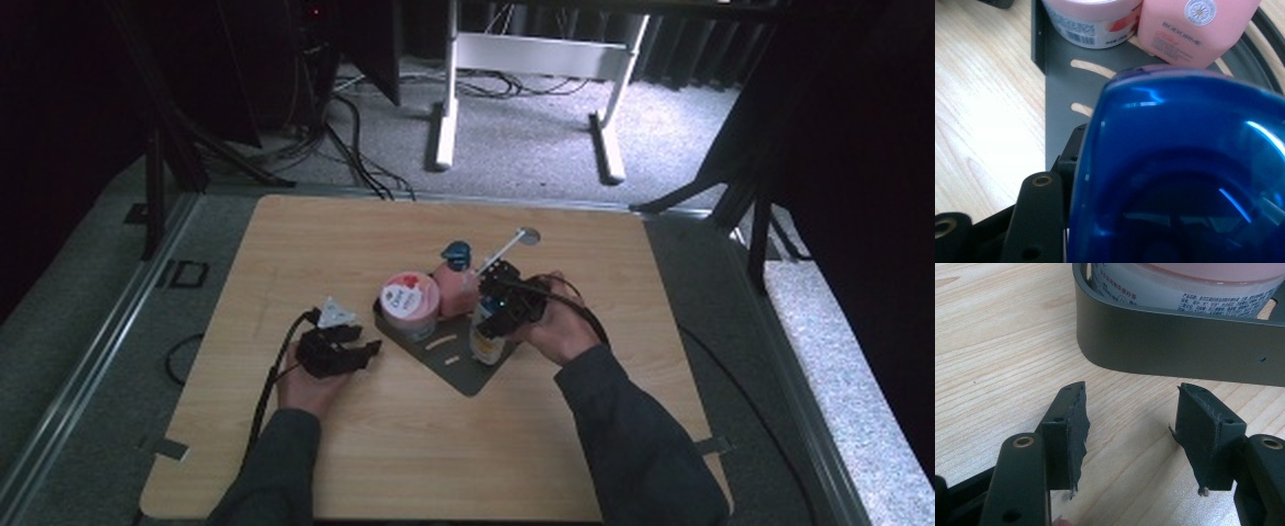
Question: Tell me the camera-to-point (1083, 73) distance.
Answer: The camera sees point (1083, 73) at a depth of 219 millimetres.

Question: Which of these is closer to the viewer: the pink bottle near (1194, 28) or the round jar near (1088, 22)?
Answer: For the pink bottle near (1194, 28) versus the round jar near (1088, 22), closer to the camera is the pink bottle.

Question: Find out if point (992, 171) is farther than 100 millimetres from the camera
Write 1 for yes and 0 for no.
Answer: 1

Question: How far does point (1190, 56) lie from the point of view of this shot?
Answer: The camera is separated from point (1190, 56) by 181 millimetres.

